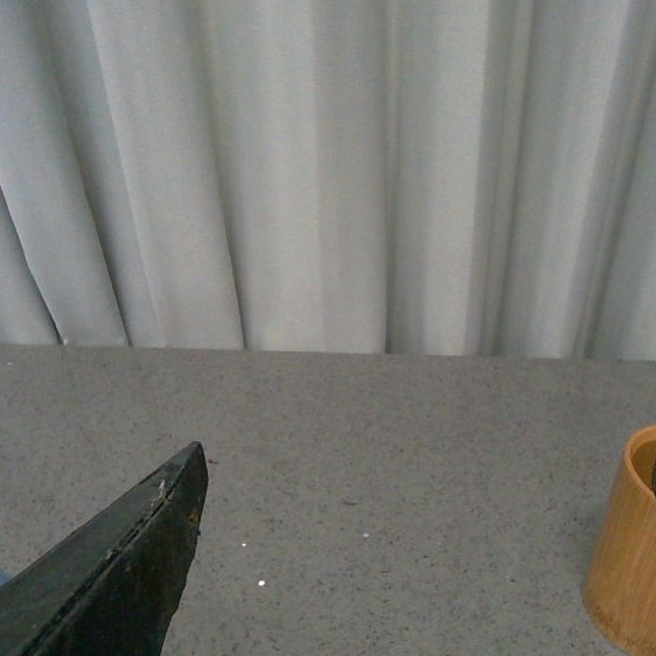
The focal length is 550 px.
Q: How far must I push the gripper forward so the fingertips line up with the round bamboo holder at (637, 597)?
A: 12.4 cm
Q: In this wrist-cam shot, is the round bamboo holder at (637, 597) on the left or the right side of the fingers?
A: right
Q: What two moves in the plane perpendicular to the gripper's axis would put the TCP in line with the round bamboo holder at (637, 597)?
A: right 14.8 cm, down 22.7 cm
